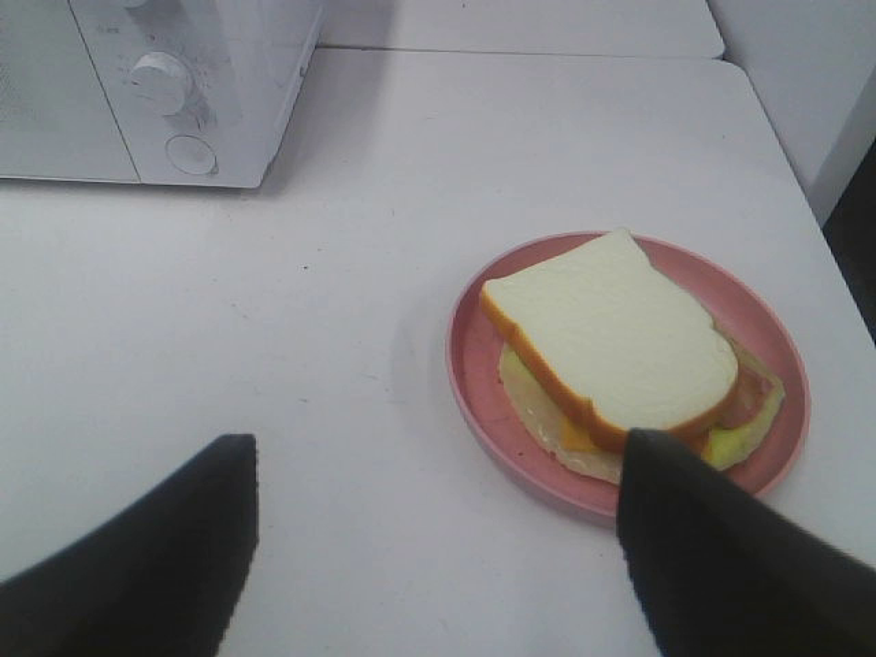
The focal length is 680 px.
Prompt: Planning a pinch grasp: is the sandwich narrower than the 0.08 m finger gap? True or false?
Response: false

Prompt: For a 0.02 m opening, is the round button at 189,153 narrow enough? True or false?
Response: false

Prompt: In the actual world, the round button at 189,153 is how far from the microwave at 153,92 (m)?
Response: ~0.064 m

